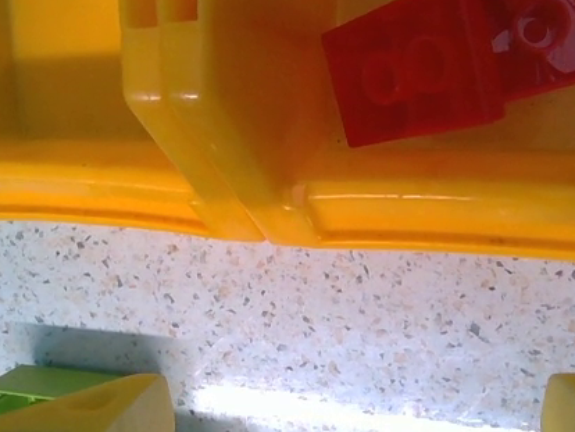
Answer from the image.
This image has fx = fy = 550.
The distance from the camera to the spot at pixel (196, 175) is twelve centimetres.
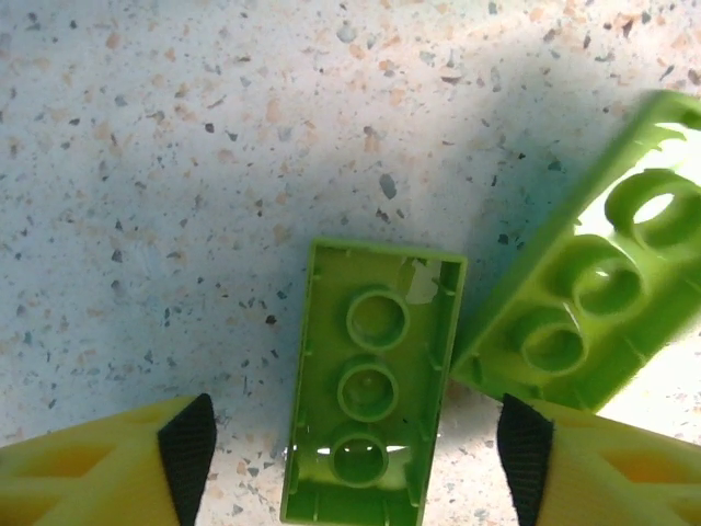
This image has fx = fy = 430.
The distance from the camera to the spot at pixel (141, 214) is ten centimetres.
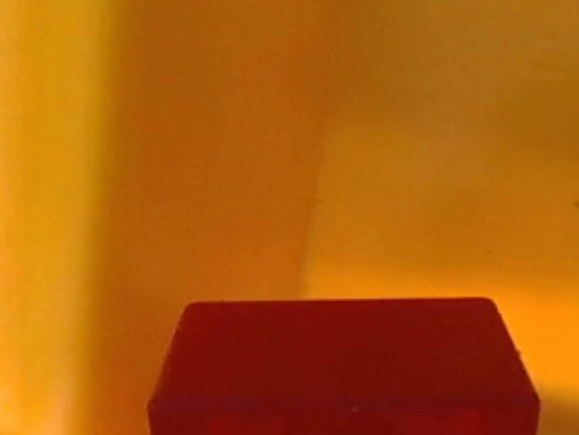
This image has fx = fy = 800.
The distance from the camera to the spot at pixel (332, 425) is six centimetres.
